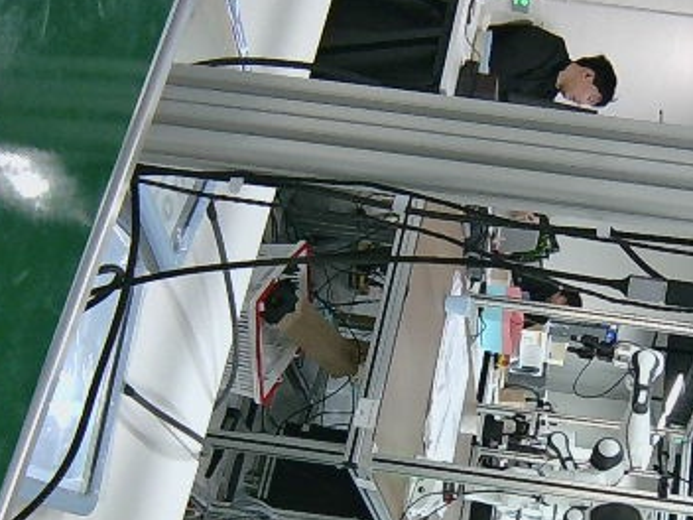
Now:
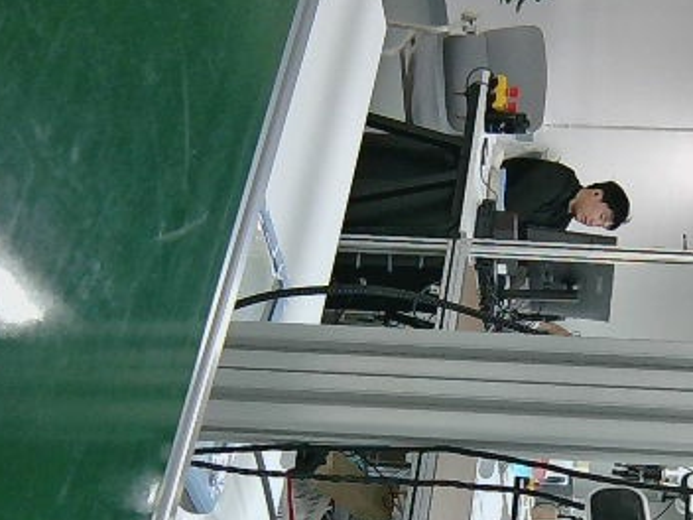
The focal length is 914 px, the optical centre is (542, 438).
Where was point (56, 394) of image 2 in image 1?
[49, 10]
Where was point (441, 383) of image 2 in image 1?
[362, 126]
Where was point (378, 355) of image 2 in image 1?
[312, 101]
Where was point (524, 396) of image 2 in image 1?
[429, 142]
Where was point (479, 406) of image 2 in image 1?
[392, 149]
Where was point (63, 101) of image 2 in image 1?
out of view
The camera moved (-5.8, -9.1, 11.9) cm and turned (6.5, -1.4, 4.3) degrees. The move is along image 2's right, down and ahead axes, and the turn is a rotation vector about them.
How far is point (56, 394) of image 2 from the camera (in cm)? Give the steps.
In image 1: (49, 10)
Lens distortion: small
With the camera's turn undone = (49, 10) rotated by (-6.5, 1.4, -4.3) degrees = (72, 169)
Shift in y = 169 − 394 = -225 px
Pixels from centre = 169 − 438 = -269 px
Depth = (focal length × move down − pixels from centre × move ahead) ÷ shift = (914 × (-9.1) − (-269) × 11.9) ÷ (-225) = (-8317.4 − (-3201.1)) ÷ (-225) = -5116.3 ÷ (-225) = 22.7 cm
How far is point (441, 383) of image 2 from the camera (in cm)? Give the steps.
In image 1: (362, 126)
Lens distortion: small
With the camera's turn undone = (362, 126) rotated by (-6.5, 1.4, -4.3) degrees = (372, 252)
Shift in y = 252 − 383 = -131 px
Pixels from centre = 252 − 438 = -186 px
Depth = (focal length × move down − pixels from centre × move ahead) ÷ shift = (914 × (-9.1) − (-186) × 11.9) ÷ (-131) = (-8317.4 − (-2213.4)) ÷ (-131) = -6104 ÷ (-131) = 46.6 cm
